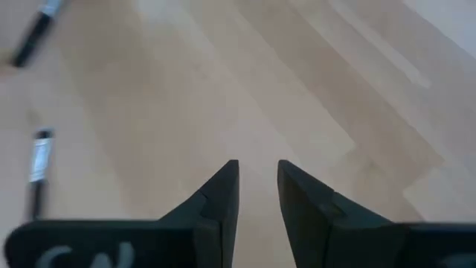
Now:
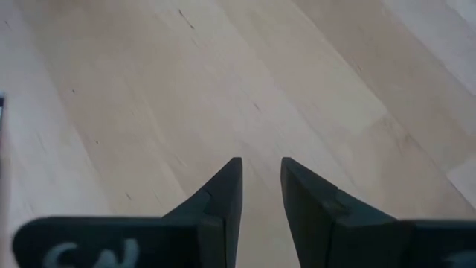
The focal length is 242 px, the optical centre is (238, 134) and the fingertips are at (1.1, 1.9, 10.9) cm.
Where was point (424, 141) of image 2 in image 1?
[385, 167]
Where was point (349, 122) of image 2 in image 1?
[326, 153]
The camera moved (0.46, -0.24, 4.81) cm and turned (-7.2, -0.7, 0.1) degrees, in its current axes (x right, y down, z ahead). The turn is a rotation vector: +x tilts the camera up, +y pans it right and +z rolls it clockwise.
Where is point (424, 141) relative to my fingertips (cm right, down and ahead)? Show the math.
In image 1: (385, 167)
Lens distortion: small
With the camera's turn undone = (385, 167) rotated by (7.2, 0.7, -0.1) degrees = (388, 136)
Parallax in x = 388 - 424 = -36 px
Pixels from centre = 388 - 238 = 150 px
Depth = (focal length * move right - pixels from centre * move ahead) / parallax = (242 * 0.46 - 150 * 4.81) / (-36) = (111.32 - 721.5) / (-36) = -610.18 / (-36) = 16.9 cm
Right of the camera: about 13.2 cm
Down from the camera: about 0.5 cm
Offset = (right, down, depth) - fingertips = (13.2, 0.5, 16.9) - (1.1, 1.9, 10.9) = (12.1, -1.4, 6.0) cm
Between the fingers? no
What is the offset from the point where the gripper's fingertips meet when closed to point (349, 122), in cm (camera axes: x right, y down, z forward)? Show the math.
In image 1: (326, 153)
Lens distortion: small
With the camera's turn undone = (326, 153) rotated by (7.2, 0.7, -0.1) degrees = (329, 122)
Parallax in x = 329 - 349 = -20 px
Pixels from centre = 329 - 238 = 91 px
Depth = (focal length * move right - pixels from centre * move ahead) / parallax = (242 * 0.46 - 91 * 4.81) / (-20) = (111.32 - 437.71) / (-20) = -326.39 / (-20) = 16.3 cm
Right of the camera = (x - centre x) * depth / focal length = (349 - 238) * 16.3 / 242 = 7.5 cm
Down from the camera = (y - centre y) * depth / focal length = (122 - 134) * 16.3 / 242 = -0.8 cm
Offset = (right, down, depth) - fingertips = (7.5, -0.8, 16.3) - (1.1, 1.9, 10.9) = (6.4, -2.7, 5.4) cm
Between the fingers? no
